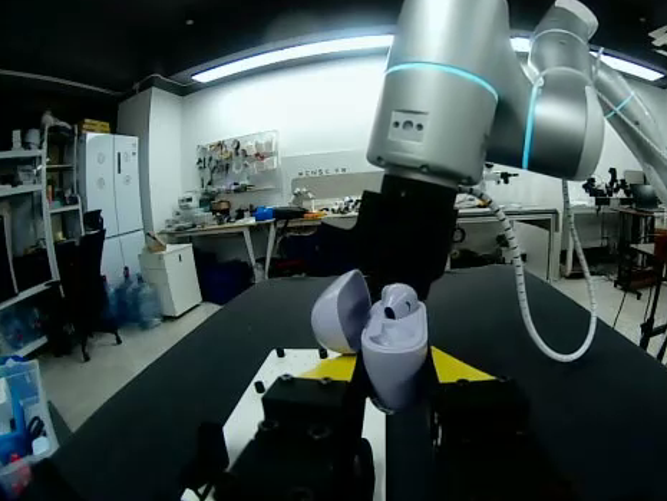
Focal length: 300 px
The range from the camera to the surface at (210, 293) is 2.918 m.
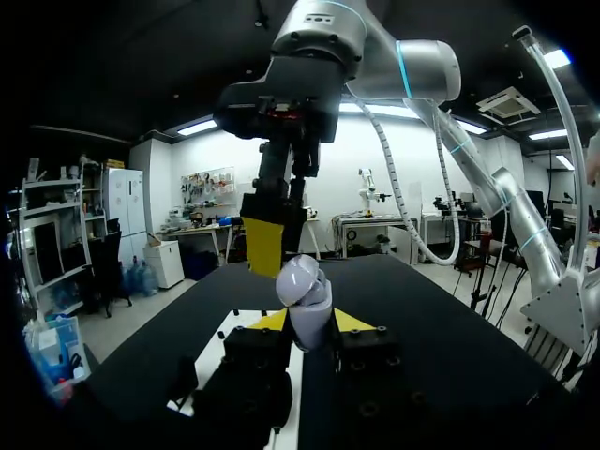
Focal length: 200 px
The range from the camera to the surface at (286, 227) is 0.104 m.
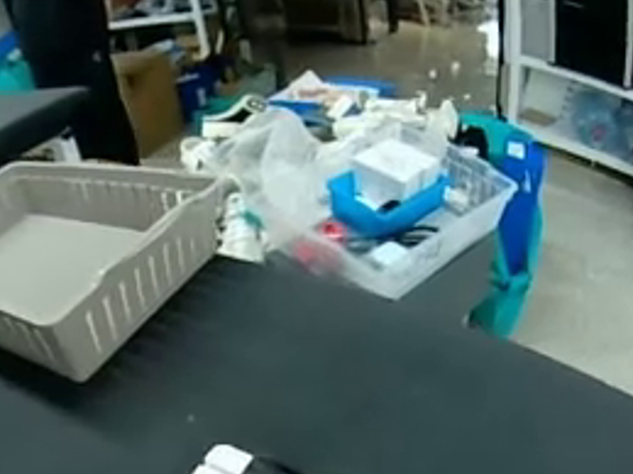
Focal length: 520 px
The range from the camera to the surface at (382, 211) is 0.754 m.
